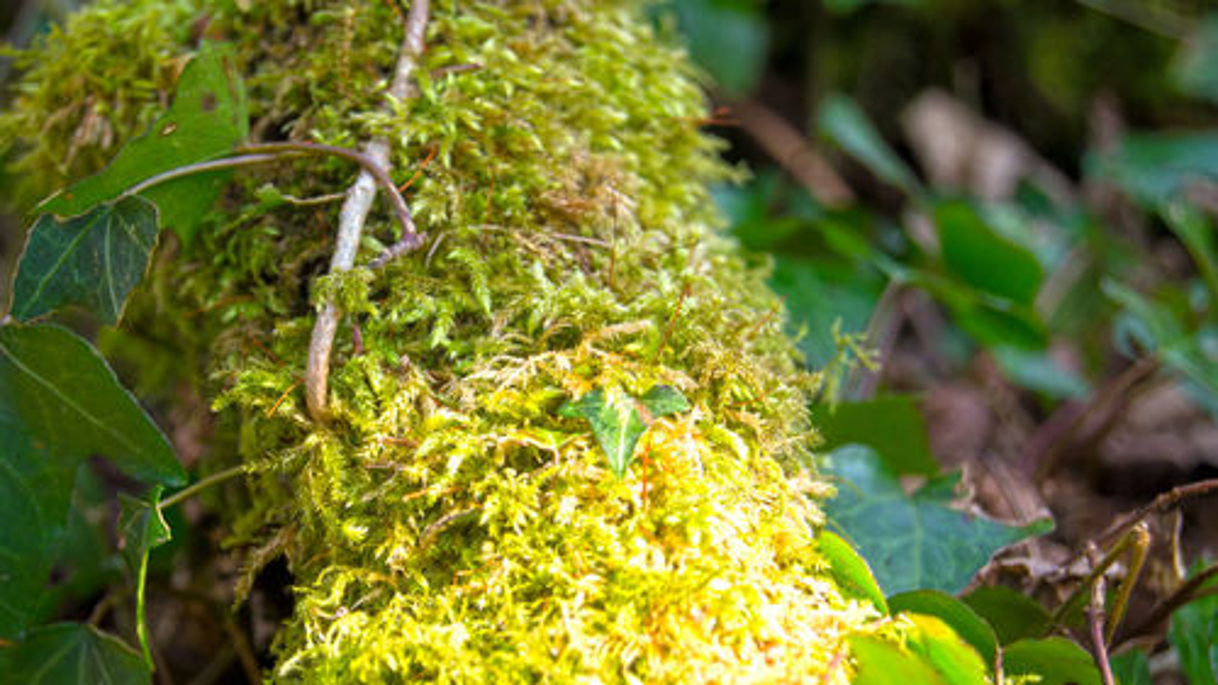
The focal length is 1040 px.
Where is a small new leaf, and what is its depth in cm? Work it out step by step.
Location: (137, 549)
Edges: (142, 500), (149, 666)
Span in the image = √((149 − 142)² + (666 − 500)²) = 166 px
Real span ≈ 3.5 cm
Distance = focal length × real span / span in the image = 1040 × 3.5 / 166 = 21.9 cm
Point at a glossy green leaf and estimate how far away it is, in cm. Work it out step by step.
Location: (912, 525)
Edges: (829, 471), (987, 559)
Span in the image = √((987 − 829)² + (559 − 471)²) = 181 px
Real span ≈ 4.6 cm
Distance = focal length × real span / span in the image = 1040 × 4.6 / 181 = 26.4 cm
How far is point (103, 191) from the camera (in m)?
0.231
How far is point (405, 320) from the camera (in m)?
0.220
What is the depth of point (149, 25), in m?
0.281
